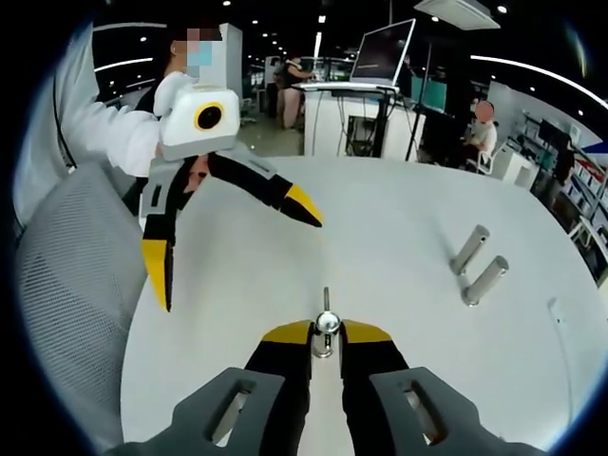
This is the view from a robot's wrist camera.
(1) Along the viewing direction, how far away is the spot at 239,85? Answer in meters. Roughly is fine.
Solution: Roughly 3.42m from the viewpoint.
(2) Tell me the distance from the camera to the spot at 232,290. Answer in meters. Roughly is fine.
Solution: Close to 0.18m.
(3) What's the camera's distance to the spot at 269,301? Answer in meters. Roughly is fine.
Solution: Somewhere near 0.17m.
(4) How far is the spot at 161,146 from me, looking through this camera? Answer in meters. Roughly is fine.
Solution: Its depth is about 0.12m.
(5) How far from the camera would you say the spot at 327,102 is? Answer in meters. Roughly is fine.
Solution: Around 1.43m.
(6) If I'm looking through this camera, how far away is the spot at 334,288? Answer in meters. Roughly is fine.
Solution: The camera is 0.19m from the spot at 334,288.
